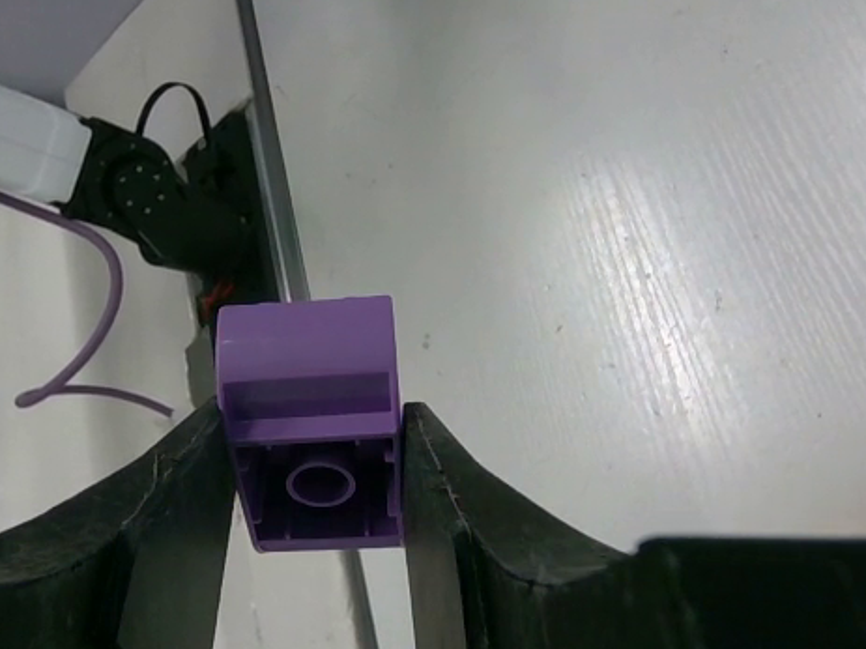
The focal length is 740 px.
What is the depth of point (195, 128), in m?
0.615
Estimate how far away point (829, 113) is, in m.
0.302
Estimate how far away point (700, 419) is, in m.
0.322
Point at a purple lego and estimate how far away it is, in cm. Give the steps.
Position in the image: (305, 369)
Opposite edges: (226, 431), (398, 420)
Size in the image = sqrt((398 - 226)**2 + (431 - 420)**2) = 172 px
Actual size ~ 3.1 cm
Distance = focal length * actual size / size in the image = 740 * 3.1 / 172 = 13.3 cm
